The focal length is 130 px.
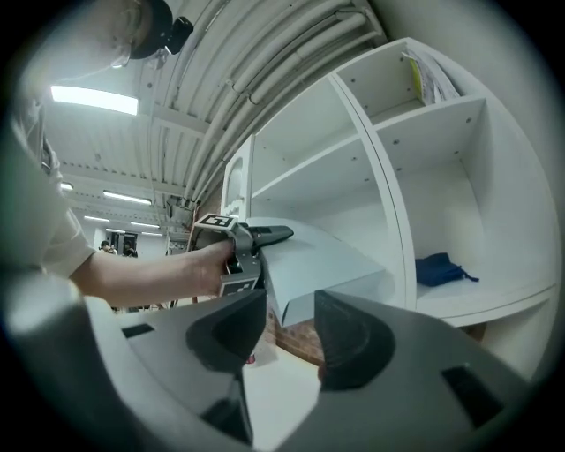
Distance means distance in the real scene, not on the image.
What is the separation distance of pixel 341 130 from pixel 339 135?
0.093ft

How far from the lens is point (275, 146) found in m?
0.61

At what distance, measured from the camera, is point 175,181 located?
241.5 cm

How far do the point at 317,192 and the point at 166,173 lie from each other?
3163mm

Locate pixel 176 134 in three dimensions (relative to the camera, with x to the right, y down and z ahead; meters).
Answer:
(-1.531, -1.257, 1.338)

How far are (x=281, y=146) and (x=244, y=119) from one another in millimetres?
786

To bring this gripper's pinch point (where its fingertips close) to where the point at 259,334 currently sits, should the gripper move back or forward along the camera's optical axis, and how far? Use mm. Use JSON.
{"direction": "back", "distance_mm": 22}

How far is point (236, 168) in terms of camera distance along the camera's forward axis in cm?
62.2

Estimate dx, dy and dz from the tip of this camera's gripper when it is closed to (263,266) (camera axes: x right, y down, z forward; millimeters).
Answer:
(-29, 16, 106)

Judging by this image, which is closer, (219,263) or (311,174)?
(219,263)

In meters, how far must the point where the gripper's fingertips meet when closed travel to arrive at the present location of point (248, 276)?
0.07

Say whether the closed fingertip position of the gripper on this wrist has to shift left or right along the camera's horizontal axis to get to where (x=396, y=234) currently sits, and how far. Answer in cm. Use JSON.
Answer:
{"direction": "right", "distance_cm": 17.1}

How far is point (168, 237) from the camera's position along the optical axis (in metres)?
2.69

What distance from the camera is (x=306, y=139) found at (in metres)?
0.56

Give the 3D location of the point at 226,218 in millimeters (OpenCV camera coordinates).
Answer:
(-114, -11, 243)

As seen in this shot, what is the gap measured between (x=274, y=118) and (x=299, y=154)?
9.28 inches

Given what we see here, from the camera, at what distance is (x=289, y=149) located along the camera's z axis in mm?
626

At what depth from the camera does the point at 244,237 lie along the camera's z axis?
0.20 metres

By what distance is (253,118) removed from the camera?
1029 millimetres

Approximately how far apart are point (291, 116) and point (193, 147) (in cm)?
201.1

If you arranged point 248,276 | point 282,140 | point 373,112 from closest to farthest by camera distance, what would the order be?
point 248,276
point 373,112
point 282,140

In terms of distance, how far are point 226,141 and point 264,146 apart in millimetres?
971

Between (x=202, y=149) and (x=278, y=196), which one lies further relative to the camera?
(x=202, y=149)

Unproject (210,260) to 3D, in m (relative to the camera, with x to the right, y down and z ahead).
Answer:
(-0.106, 0.052, 0.171)

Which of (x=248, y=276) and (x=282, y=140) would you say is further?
(x=282, y=140)

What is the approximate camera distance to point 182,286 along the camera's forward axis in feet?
0.48

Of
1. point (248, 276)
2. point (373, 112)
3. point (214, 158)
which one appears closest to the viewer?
point (248, 276)
